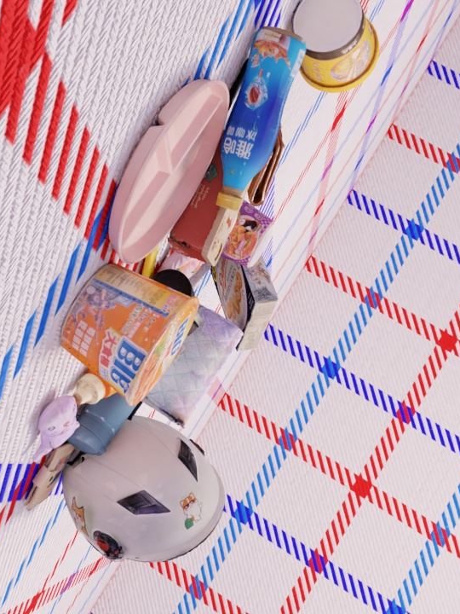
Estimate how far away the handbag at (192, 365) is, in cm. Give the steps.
Endpoints: (223, 317), (164, 414)
Actual size ≈ 19.2 cm
Size in the image = √((223 - 164)² + (414 - 317)²) = 114 px
Focal length ≈ 780 px
Distance = focal length · actual size / size in the image = 780 · 19.2 / 114 = 131.4 cm
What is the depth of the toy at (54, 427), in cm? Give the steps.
Endpoints: (73, 395), (34, 459)
Actual size ≈ 9.7 cm
Size in the image = √((73 - 34)² + (459 - 395)²) = 75 px
Distance = focal length · actual size / size in the image = 780 · 9.7 / 75 = 100.9 cm
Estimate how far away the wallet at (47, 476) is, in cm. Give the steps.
Endpoints: (67, 443), (27, 510)
Actual size ≈ 11.6 cm
Size in the image = √((67 - 27)² + (510 - 443)²) = 78 px
Distance = focal length · actual size / size in the image = 780 · 11.6 / 78 = 116.0 cm
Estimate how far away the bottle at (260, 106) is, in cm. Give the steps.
Endpoints: (284, 30), (230, 210)
Actual size ≈ 23.0 cm
Size in the image = √((284 - 230)² + (210 - 30)²) = 188 px
Distance = focal length · actual size / size in the image = 780 · 23.0 / 188 = 95.4 cm
